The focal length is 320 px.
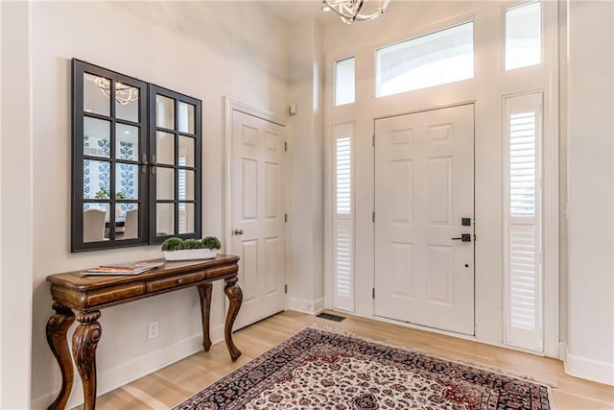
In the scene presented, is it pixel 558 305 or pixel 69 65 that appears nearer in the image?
pixel 69 65

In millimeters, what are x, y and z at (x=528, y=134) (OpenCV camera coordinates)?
(1819, -576, 2658)

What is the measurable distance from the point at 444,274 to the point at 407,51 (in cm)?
227

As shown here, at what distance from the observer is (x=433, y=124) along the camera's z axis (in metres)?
3.11

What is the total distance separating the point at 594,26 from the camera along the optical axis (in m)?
2.26

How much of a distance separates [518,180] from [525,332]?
1.26 meters

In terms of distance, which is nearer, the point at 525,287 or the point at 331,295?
the point at 525,287

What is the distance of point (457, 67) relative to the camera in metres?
3.04

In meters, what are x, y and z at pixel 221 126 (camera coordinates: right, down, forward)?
(-0.79, -0.72, 2.97)

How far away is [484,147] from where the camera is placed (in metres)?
2.85

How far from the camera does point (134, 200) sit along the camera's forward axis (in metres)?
2.27

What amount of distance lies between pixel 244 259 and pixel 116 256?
1244 mm

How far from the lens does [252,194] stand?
131 inches

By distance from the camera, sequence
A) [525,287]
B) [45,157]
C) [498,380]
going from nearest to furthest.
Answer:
[45,157] → [498,380] → [525,287]

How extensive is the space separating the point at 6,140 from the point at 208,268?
1.32 m

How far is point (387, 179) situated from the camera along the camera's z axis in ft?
11.1

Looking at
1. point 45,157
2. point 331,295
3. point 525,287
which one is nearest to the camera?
point 45,157

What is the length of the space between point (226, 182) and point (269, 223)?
2.47 feet

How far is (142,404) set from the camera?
199cm

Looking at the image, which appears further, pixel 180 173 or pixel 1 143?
pixel 180 173

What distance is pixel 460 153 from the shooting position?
2.97m

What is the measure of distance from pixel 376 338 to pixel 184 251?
6.12 ft

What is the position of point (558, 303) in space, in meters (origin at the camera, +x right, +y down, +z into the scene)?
(1.97, 0.77, 2.53)
